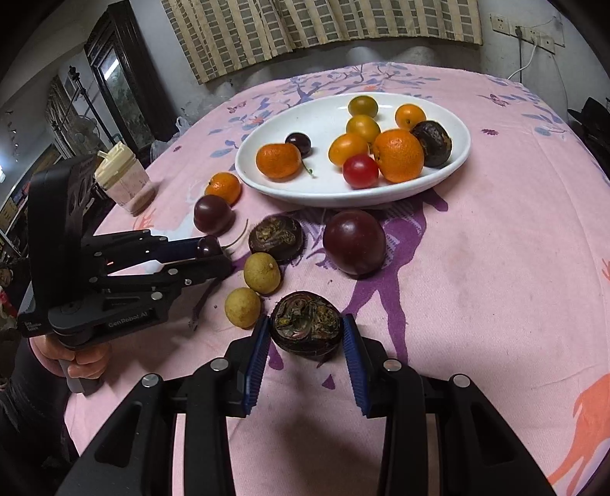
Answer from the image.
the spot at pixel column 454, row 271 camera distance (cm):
13.1
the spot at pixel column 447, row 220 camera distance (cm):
15.7
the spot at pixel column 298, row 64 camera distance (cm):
89.6
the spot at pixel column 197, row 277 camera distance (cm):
15.6
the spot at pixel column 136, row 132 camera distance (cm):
129.4
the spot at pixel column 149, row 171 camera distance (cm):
44.8
